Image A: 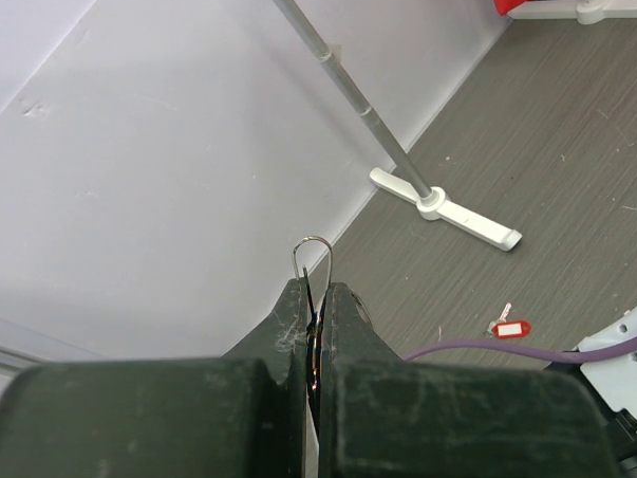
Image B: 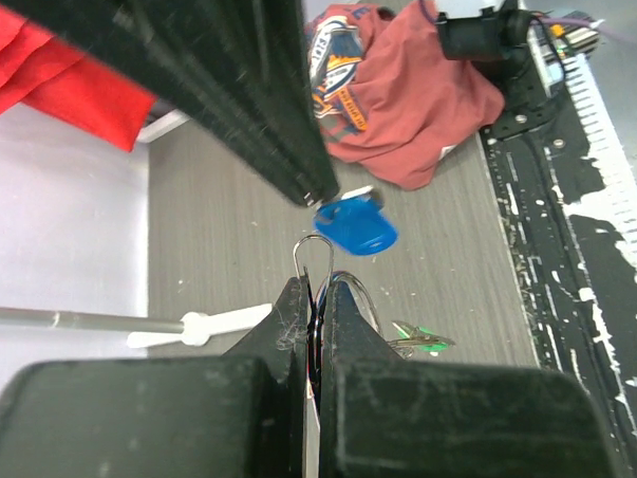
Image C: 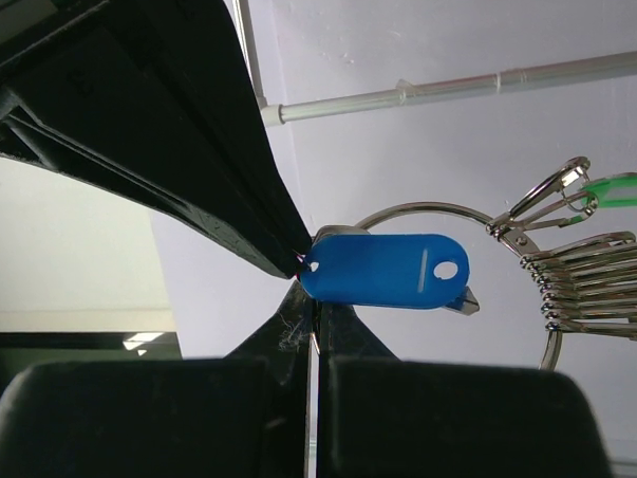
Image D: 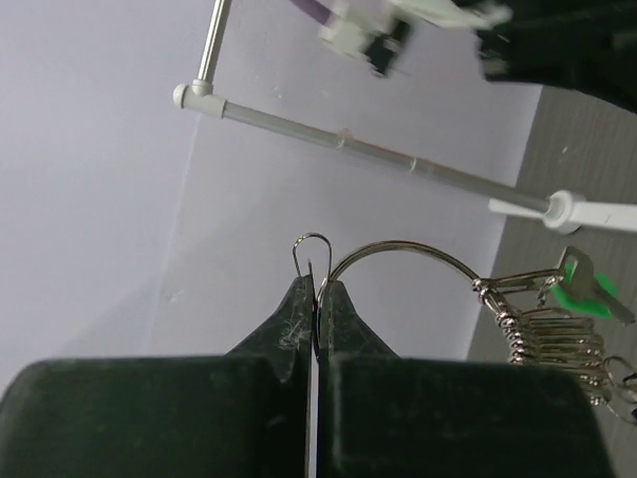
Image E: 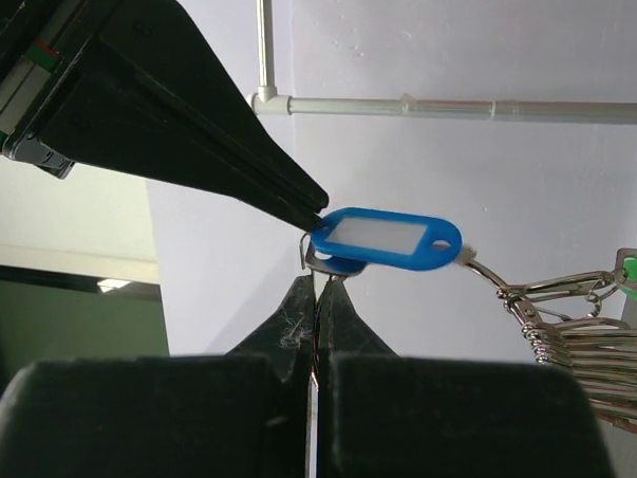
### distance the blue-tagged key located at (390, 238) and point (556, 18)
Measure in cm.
67.2

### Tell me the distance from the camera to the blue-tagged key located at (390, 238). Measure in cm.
11.9

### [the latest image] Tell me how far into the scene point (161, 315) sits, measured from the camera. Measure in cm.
111.2

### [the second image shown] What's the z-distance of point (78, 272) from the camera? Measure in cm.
79.1

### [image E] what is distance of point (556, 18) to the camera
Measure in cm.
60.5

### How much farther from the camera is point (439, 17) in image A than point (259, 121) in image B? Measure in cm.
72.8

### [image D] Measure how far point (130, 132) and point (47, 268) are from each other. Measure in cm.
27.8

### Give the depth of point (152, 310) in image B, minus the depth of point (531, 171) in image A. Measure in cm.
17.3

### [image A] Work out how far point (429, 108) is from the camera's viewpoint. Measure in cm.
90.7

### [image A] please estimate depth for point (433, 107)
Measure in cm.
90.6

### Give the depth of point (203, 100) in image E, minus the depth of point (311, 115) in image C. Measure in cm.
-38.9

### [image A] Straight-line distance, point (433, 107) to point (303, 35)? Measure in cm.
48.0

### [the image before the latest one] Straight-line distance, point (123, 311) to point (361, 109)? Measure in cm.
55.8

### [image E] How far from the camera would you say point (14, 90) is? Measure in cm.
10.2

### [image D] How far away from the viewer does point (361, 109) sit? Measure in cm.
73.6

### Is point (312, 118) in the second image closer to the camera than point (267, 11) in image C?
Yes.

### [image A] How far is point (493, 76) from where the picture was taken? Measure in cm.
84.9

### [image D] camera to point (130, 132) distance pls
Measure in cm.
70.3

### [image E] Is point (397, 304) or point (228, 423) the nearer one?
point (228, 423)

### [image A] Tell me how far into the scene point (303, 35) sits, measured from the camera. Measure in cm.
51.3

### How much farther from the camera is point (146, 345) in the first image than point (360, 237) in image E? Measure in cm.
67.7

